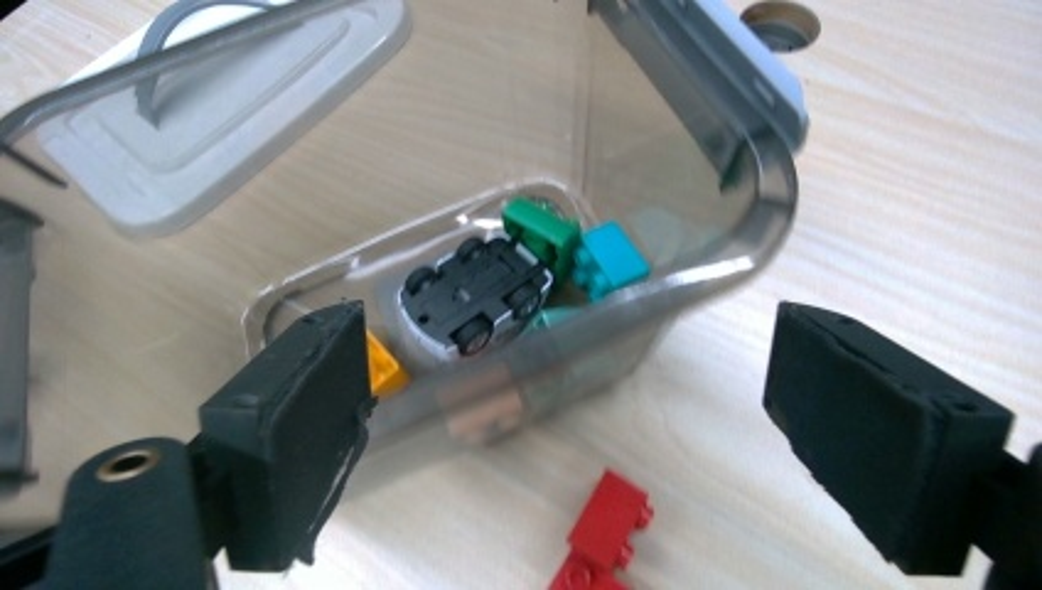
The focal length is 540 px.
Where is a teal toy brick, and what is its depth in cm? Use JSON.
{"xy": [613, 266], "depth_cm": 24.1}
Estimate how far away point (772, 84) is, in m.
0.16
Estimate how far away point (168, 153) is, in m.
0.22
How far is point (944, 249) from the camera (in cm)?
26.4
